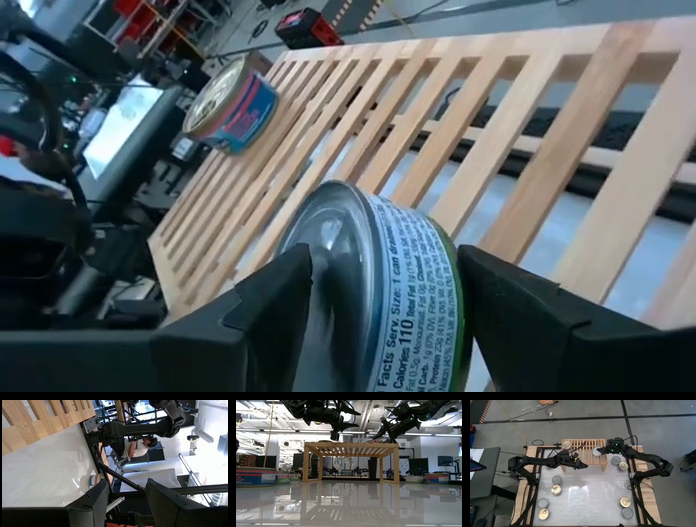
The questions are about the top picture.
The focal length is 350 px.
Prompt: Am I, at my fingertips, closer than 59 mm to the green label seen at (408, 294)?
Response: yes

